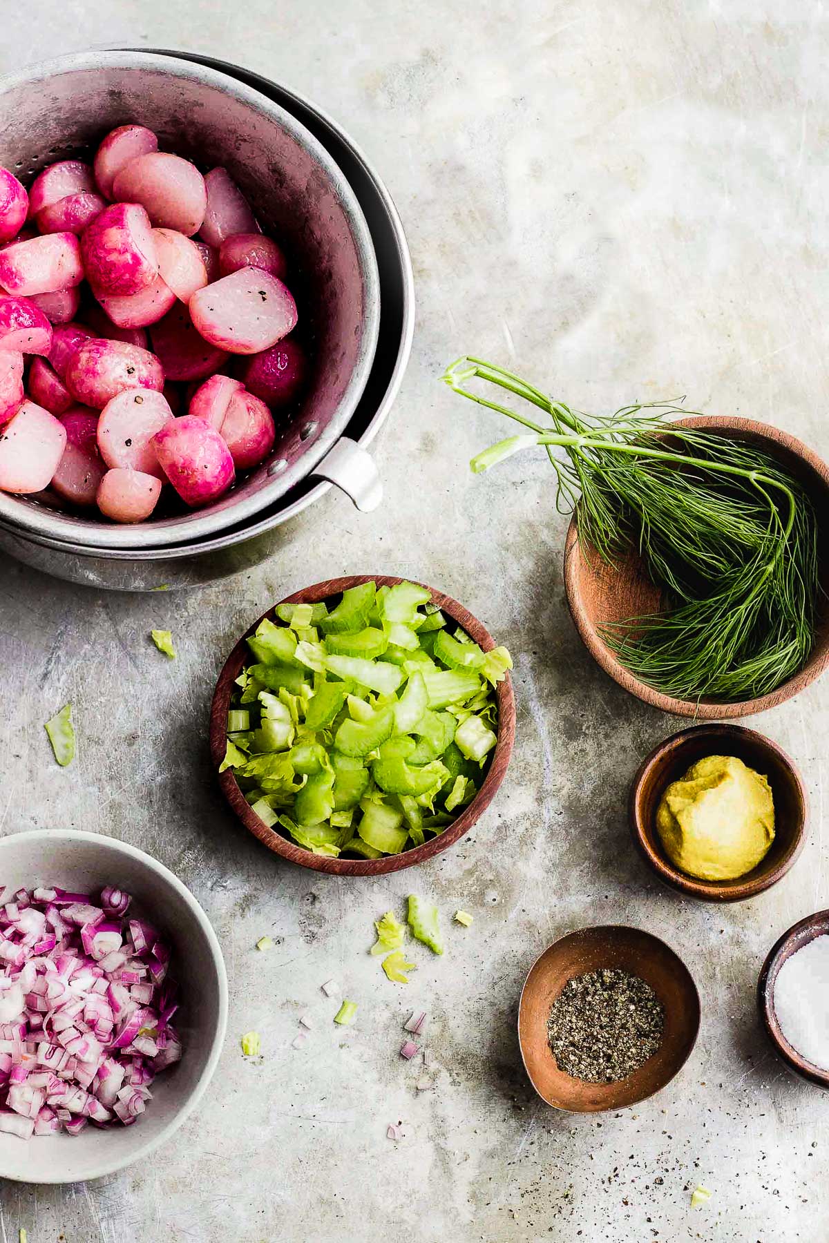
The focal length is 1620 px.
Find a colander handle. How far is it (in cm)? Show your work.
Location: (352, 474)
Edge pixels: (332, 449), (377, 506)
Size in the image = sqrt((377 - 332)**2 + (506 - 449)**2) = 73 px
Actual size ~ 2.3 cm
Distance from the camera = focal length * actual size / size in the image = 1620 * 2.3 / 73 = 51.0 cm
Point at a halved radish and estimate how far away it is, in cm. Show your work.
Location: (244, 311)
Edge pixels: (191, 316), (296, 307)
Size in the image = sqrt((296 - 191)**2 + (316 - 307)**2) = 105 px
Actual size ~ 3.5 cm
Distance from the camera = focal length * actual size / size in the image = 1620 * 3.5 / 105 = 54.0 cm
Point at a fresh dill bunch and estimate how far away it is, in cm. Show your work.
Location: (681, 537)
Edge pixels: (476, 358), (801, 668)
Size in the image = sqrt((801 - 476)**2 + (668 - 358)**2) = 449 px
Actual size ~ 16.5 cm
Distance from the camera = focal length * actual size / size in the image = 1620 * 16.5 / 449 = 59.5 cm
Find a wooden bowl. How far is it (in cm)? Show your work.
Location: (384, 860)
Edge pixels: (213, 764), (513, 719)
Size in the image = sqrt((513 - 213)**2 + (764 - 719)**2) = 303 px
Actual size ~ 10.9 cm
Distance from the camera = focal length * actual size / size in the image = 1620 * 10.9 / 303 = 58.3 cm
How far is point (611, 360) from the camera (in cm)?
63.7
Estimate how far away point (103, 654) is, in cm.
61.8
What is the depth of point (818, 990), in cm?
60.7
